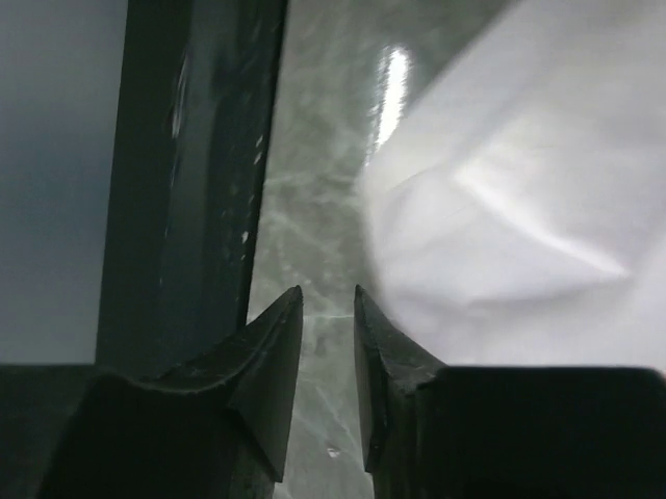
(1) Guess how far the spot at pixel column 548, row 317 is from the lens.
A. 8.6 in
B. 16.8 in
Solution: A. 8.6 in
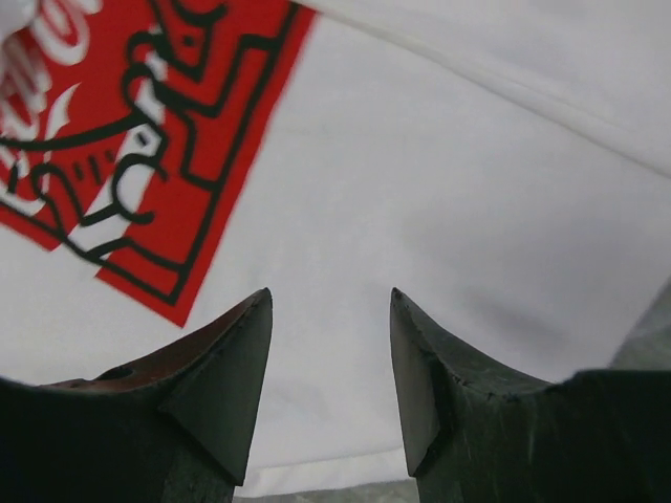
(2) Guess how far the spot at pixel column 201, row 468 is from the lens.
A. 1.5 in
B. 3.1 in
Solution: B. 3.1 in
